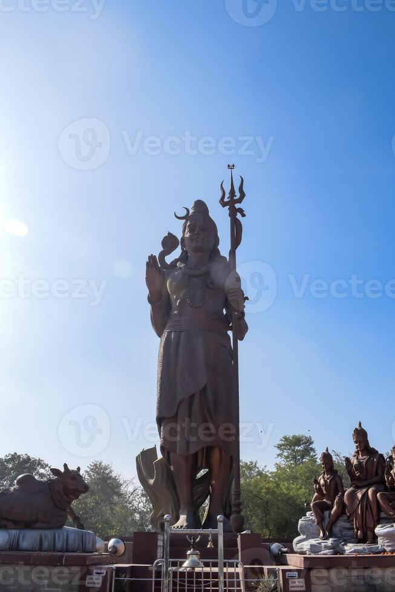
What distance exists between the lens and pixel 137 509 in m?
27.0

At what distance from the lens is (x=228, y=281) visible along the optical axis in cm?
838

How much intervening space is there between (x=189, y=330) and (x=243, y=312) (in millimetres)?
903

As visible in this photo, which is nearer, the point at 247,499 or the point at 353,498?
the point at 353,498

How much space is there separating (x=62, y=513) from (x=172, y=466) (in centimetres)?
228

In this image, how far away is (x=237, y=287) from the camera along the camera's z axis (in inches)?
326

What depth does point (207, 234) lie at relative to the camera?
884cm

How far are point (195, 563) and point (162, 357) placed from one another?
12.4ft

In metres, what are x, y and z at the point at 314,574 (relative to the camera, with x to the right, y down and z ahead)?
(1.12, 2.67, 5.15)

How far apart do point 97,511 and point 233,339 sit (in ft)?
72.7

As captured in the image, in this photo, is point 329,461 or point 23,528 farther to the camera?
point 329,461

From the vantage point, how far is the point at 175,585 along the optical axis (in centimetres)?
569

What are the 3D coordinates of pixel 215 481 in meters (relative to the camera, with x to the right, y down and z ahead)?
(0.25, 2.67, 7.75)

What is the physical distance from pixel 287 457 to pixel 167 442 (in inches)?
974

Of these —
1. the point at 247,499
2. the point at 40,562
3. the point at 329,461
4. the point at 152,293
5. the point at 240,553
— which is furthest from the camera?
the point at 247,499

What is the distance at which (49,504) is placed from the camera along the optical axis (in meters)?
5.62

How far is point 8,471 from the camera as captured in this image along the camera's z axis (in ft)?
89.5

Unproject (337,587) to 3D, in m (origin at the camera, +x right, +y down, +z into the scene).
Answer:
(1.33, 2.77, 5.11)

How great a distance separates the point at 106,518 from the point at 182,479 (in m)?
20.8

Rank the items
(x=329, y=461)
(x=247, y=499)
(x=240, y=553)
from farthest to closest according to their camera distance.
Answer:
(x=247, y=499) > (x=329, y=461) > (x=240, y=553)

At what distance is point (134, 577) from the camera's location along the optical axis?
19.1 feet

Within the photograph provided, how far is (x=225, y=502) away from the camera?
25.6ft

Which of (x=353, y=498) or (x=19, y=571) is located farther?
(x=353, y=498)
